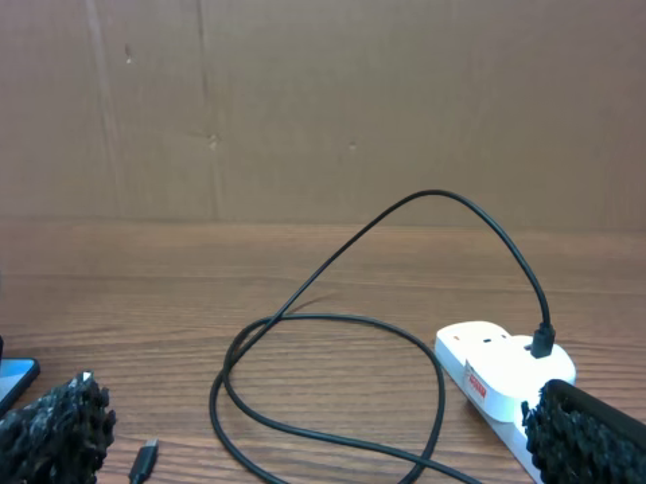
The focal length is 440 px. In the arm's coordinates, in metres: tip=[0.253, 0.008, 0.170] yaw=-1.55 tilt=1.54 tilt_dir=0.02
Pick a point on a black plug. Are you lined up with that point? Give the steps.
Black plug: at (544, 335)
Where the gripper would land if lowered straight down: below the picture
Offset right in the picture ≈ 0.142 m
Offset up in the picture ≈ 0.160 m
Picture right, in the arm's axes = (cos(yaw), sin(yaw)) = (cos(-1.55), sin(-1.55)) = (0.021, -1.000)
Picture up, in the arm's axes = (-sin(yaw), cos(yaw)) = (1.000, 0.021)
Move = offset right × picture right + offset up × picture up = 0.142 × (0.021, -1.000) + 0.160 × (1.000, 0.021) = (0.163, -0.139) m
Target = tip + move = (0.253, 0.008) + (0.163, -0.139) = (0.416, -0.131) m
Distance to move = √(0.163² + (-0.139)²) = 0.214 m
Lined up (within 0.02 m)? 0.214 ≥ 0.02, so no
